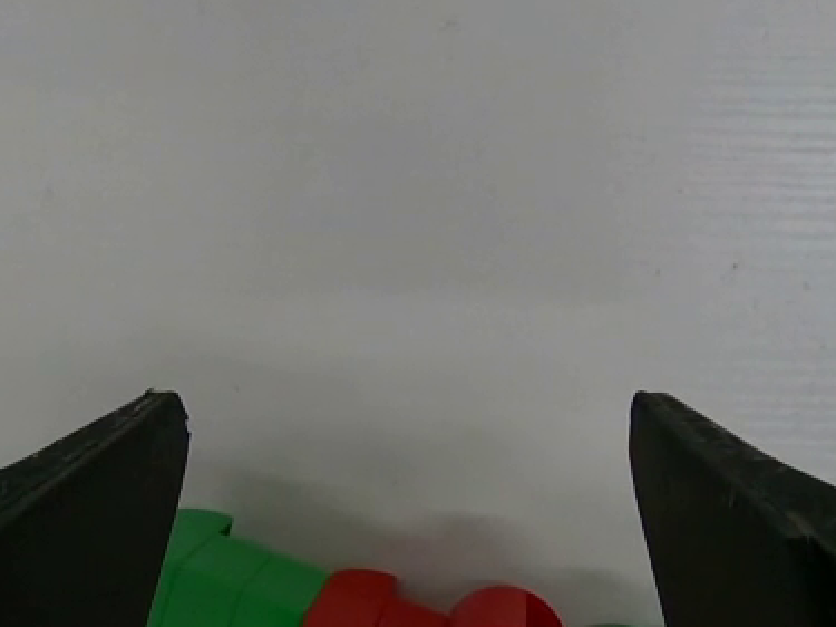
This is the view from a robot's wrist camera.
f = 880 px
- forward reach from the jaw tips to the red arched lego at pixel x=342, y=621: 0.5 cm.
- end effector tip to the long green brick at pixel x=217, y=572 distance: 12.7 cm.
- the red arched lego at pixel x=342, y=621 offset left or right of the jaws: 2.0 cm left.
